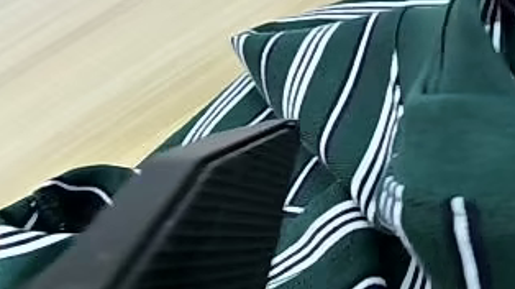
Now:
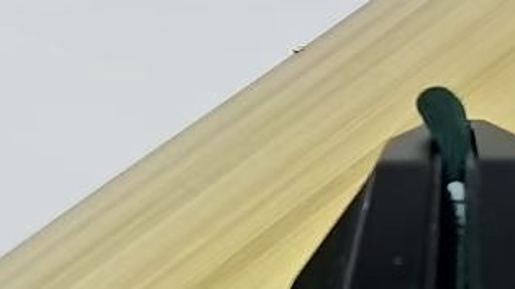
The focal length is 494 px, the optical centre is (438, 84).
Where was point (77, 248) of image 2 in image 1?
out of view
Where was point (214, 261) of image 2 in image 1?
out of view
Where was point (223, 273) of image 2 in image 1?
out of view
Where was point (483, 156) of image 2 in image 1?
on the gripper
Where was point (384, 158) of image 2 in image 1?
on the gripper
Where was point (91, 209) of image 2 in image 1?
out of view
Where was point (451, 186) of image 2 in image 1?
on the gripper
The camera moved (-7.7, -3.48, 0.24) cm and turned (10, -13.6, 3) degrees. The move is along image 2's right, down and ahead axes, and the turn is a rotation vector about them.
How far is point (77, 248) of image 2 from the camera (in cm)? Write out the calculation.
In image 1: out of view, so can't triangulate
Depth ~ 56.5 cm
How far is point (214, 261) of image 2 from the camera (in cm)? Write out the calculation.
In image 1: out of view, so can't triangulate
Depth ~ 39.4 cm
